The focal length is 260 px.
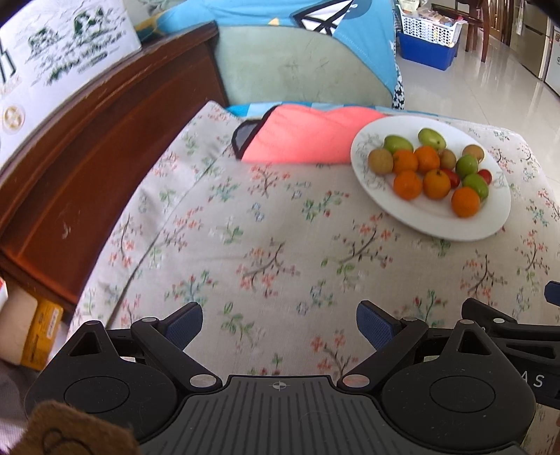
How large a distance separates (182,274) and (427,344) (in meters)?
0.228

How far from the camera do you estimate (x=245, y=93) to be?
17.64 inches

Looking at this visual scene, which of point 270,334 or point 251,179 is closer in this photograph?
point 270,334

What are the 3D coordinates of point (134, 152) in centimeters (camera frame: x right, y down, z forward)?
(-18.8, -11.5, 28.4)

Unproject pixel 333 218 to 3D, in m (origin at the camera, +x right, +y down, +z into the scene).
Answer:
(0.052, -0.023, 0.253)

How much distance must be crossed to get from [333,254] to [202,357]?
0.146 meters

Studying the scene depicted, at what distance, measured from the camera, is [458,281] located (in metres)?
0.192

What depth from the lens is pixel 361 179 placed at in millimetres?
253

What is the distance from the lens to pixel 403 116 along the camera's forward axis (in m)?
0.305

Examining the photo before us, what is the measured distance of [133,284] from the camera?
0.254 m

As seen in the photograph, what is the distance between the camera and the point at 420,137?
27.2 centimetres

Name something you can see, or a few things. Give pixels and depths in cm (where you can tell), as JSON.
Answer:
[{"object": "dark wooden cabinet", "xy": [88, 165], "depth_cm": 22.3}, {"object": "printed white carton", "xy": [60, 53]}, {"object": "plate", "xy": [420, 224], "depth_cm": 21.7}, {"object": "pink cloth", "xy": [308, 140], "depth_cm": 30.3}]

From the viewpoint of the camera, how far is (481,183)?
0.212 meters

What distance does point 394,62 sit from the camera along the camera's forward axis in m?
0.324

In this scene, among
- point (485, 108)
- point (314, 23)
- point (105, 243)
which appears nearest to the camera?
point (105, 243)

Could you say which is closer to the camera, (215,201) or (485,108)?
(215,201)

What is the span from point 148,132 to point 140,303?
0.727 feet

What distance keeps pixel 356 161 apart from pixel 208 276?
19.6 centimetres
